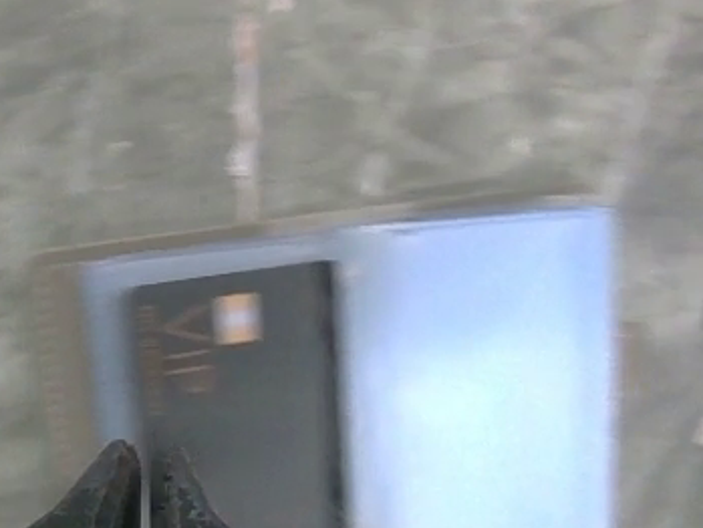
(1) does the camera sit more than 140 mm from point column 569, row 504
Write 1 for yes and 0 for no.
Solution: 1
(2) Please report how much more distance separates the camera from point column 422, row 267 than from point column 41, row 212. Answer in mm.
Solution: 43
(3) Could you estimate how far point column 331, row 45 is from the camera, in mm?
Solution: 219
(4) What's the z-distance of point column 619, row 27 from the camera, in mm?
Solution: 273
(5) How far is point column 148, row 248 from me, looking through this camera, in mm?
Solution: 195
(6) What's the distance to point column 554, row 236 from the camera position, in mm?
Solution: 240
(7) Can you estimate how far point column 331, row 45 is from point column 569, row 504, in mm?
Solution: 139
